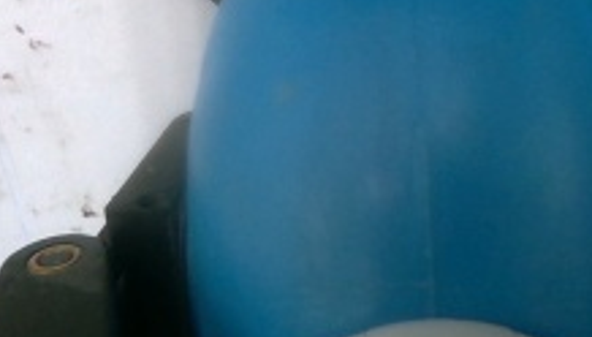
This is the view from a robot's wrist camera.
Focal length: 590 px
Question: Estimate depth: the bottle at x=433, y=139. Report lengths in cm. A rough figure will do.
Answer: Roughly 7 centimeters.

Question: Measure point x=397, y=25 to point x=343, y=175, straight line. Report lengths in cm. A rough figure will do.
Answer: Roughly 2 centimeters.

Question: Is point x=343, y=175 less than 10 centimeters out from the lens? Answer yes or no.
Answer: Yes.

